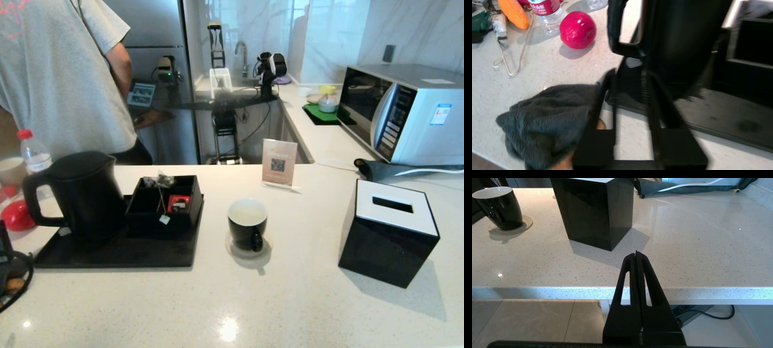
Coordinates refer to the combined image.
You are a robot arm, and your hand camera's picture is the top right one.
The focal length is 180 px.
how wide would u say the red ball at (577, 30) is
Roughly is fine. 0.08 meters
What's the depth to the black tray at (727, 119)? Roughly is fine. 0.29 meters
